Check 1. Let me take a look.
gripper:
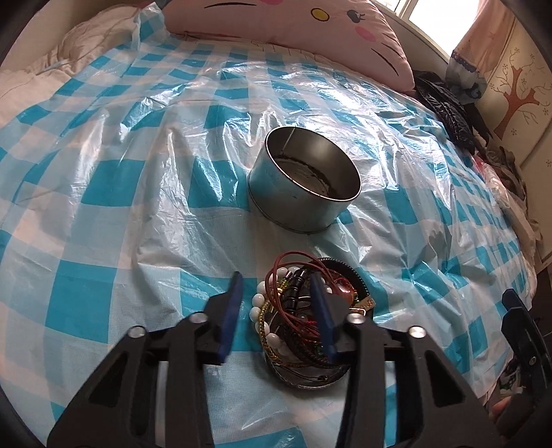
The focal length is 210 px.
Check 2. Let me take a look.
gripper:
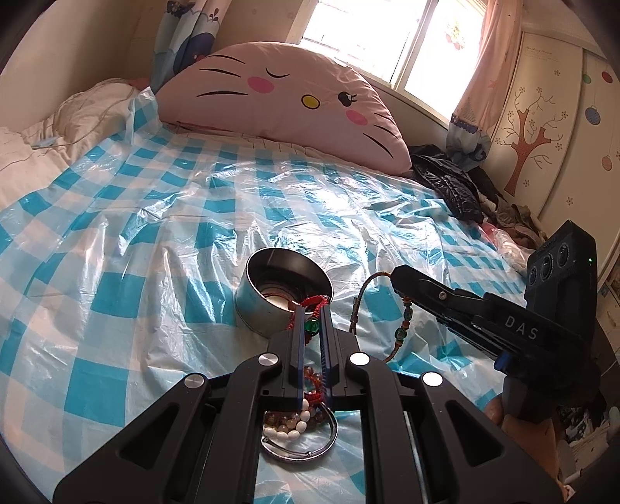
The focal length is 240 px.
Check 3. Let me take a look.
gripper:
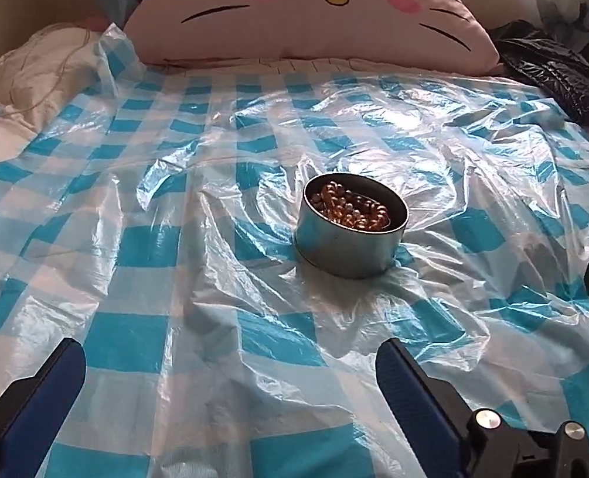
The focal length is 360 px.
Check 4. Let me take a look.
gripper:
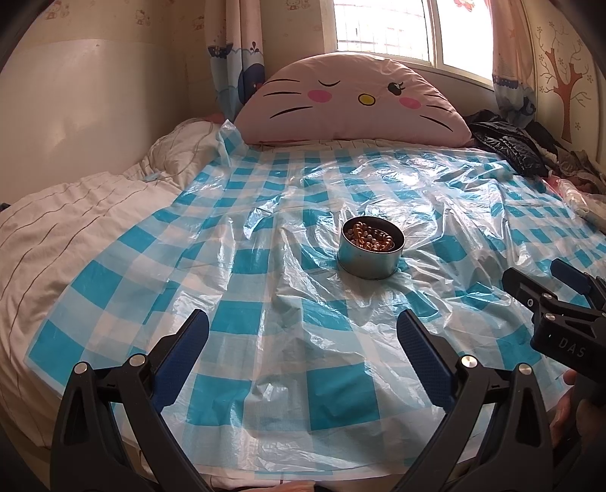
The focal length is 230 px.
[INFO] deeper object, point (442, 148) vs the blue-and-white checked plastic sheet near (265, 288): Point (442, 148)
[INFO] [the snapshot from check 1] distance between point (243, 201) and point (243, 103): 7.4 inches
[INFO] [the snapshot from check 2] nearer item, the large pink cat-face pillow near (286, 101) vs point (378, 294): Point (378, 294)
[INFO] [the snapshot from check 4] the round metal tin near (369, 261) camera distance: 12.1 inches
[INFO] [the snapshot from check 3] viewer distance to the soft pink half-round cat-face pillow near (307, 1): 31.5 inches
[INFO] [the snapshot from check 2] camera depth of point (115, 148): 14.4 inches
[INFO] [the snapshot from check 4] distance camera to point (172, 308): 9.2 inches
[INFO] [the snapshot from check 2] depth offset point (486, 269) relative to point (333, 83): -8.3 inches
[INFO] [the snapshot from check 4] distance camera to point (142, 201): 15.2 inches
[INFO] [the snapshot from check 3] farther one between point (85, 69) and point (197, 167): Point (85, 69)
